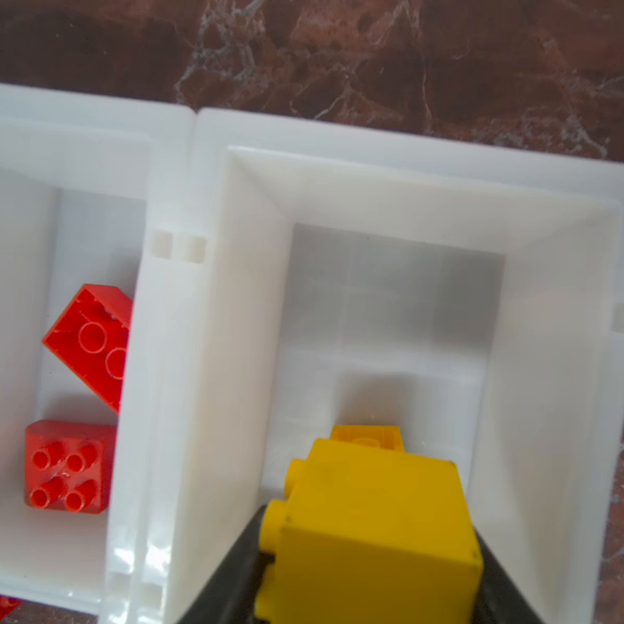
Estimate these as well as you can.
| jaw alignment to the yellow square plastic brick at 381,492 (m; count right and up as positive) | (0.007, 0.017) |
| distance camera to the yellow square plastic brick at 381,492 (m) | 0.082 |
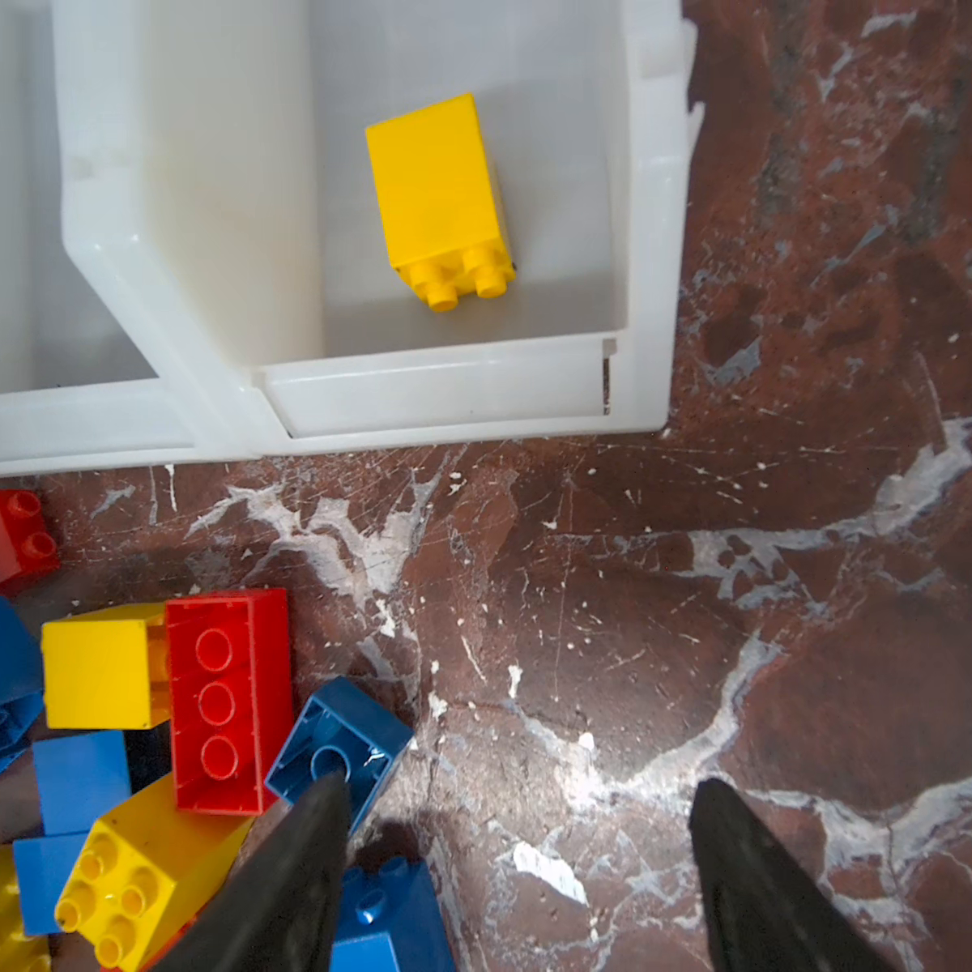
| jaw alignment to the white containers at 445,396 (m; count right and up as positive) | (-0.016, 0.042) |
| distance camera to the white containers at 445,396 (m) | 0.145 |
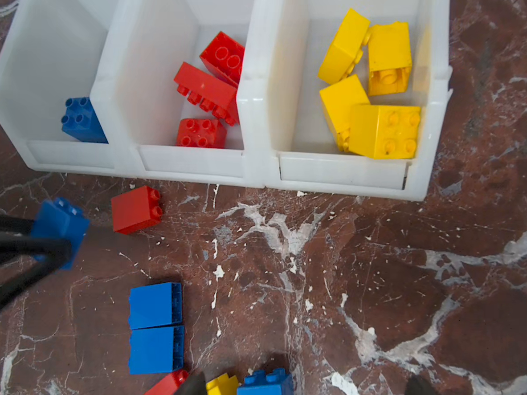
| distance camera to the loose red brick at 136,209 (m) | 0.275 |
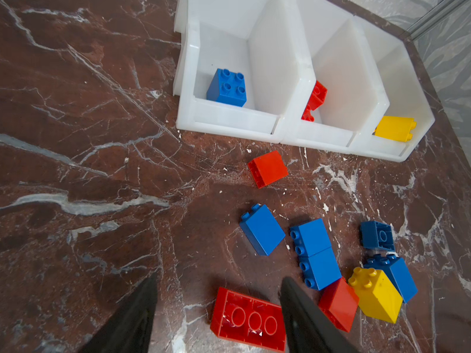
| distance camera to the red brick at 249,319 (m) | 0.172 |
